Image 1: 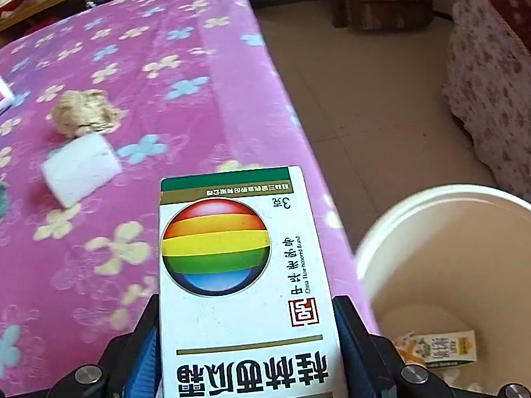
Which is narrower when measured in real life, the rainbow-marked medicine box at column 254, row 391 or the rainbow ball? The rainbow ball
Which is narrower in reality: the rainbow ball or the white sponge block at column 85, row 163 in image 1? The rainbow ball
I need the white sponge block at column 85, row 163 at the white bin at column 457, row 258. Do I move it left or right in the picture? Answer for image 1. Right
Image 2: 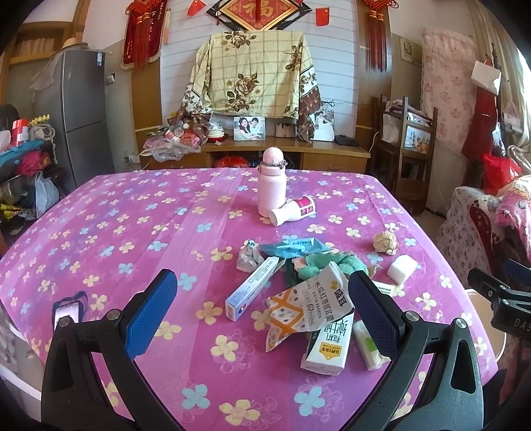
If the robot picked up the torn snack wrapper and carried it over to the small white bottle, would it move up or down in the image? Up
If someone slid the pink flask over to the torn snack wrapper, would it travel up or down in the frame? Down
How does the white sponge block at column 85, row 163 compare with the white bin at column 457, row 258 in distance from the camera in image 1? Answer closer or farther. Closer
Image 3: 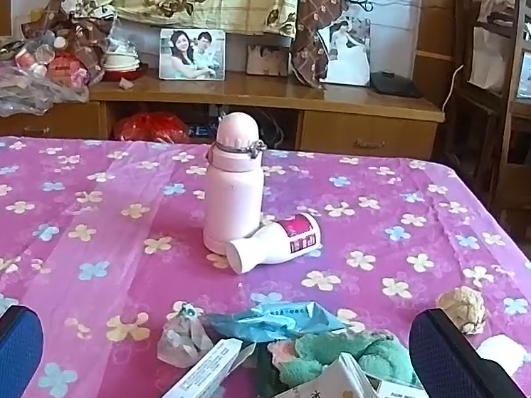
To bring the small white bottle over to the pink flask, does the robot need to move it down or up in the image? Up
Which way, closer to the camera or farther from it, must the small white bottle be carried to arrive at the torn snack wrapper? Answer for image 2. Closer
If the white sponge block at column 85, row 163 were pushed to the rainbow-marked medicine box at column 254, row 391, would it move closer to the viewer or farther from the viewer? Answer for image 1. Closer
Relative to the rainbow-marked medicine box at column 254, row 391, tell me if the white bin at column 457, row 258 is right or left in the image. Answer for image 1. Right
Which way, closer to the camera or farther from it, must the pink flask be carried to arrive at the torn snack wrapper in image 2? Closer
